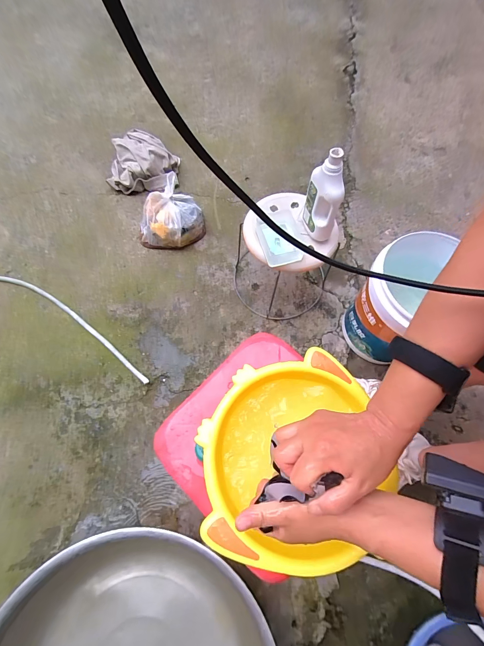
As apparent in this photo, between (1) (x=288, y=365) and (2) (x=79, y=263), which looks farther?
(2) (x=79, y=263)

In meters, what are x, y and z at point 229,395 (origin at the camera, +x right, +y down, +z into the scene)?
(-0.019, 0.107, 0.428)

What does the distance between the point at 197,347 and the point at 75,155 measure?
1.157 m

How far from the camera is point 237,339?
105.1 centimetres

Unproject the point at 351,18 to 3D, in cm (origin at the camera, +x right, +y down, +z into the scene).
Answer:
(71.9, -200.5, 190.9)

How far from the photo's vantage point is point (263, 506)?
29.6cm

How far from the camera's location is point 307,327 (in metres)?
1.066

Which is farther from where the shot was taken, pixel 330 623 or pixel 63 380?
pixel 63 380

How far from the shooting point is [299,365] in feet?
1.465

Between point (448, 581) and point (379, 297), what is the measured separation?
68.6cm

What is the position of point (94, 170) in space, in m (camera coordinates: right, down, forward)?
(-0.689, -0.711, 1.352)

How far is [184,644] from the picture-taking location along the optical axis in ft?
2.315

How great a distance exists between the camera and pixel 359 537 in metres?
0.259

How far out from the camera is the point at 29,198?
127.1 cm

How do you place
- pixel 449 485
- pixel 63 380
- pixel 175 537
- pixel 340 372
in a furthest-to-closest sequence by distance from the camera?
pixel 63 380, pixel 175 537, pixel 340 372, pixel 449 485

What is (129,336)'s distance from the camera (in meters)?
1.042

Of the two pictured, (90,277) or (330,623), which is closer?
(330,623)

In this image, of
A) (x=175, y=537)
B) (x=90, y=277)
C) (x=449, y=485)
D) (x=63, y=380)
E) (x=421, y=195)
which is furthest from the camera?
(x=421, y=195)

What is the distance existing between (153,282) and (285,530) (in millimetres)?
1007

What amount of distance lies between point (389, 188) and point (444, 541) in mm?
1446

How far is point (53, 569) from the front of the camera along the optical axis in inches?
25.58

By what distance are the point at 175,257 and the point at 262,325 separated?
17.95 inches

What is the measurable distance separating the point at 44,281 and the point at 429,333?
126.2 centimetres
